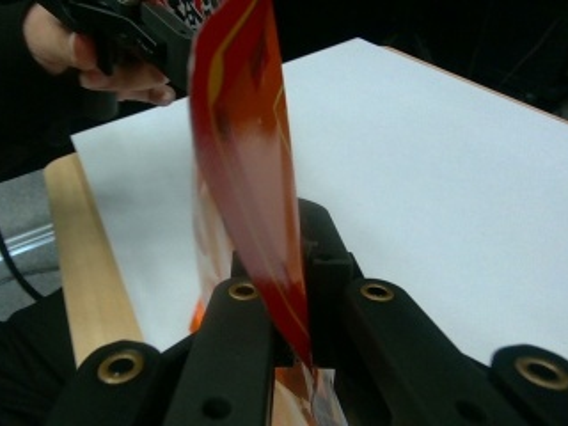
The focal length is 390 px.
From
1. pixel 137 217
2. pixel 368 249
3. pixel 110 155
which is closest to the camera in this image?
pixel 368 249

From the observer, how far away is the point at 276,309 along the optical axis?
7.1 centimetres

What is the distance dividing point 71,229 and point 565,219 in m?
0.473

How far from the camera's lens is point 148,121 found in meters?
0.527

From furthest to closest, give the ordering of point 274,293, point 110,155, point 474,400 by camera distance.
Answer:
point 110,155, point 274,293, point 474,400

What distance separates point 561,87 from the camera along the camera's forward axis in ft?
5.028

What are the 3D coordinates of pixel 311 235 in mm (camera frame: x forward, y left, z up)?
(90, -6, -5)

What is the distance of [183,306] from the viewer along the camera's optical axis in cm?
31.3

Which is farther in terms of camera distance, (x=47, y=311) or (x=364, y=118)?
(x=364, y=118)

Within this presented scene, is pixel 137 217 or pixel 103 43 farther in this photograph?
pixel 137 217

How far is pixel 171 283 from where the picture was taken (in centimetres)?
32.9

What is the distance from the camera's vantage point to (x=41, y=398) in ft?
1.016

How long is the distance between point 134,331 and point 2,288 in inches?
44.28

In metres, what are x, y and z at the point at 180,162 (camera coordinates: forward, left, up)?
(0.453, 0.125, 0.061)

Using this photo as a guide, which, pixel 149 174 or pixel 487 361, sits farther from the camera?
pixel 149 174

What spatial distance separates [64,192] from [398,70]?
1.608 ft

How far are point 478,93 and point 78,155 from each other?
1.723 feet

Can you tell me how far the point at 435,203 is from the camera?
38.2cm

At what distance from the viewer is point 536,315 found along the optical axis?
295mm

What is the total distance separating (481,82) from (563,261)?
1.374 meters

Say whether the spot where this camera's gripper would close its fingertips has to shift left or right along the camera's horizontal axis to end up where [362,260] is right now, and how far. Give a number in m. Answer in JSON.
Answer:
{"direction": "right", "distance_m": 0.068}

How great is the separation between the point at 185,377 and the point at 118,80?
217 millimetres

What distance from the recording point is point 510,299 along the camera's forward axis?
1.000 feet

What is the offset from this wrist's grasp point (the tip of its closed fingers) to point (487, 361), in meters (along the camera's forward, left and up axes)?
(0.159, -0.137, -0.094)

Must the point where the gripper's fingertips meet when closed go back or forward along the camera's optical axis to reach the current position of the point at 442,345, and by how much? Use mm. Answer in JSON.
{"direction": "back", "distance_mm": 53}

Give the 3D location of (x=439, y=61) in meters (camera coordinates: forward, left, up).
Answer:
(1.537, -0.593, 0.585)

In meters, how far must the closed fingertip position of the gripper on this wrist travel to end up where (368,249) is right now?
0.246
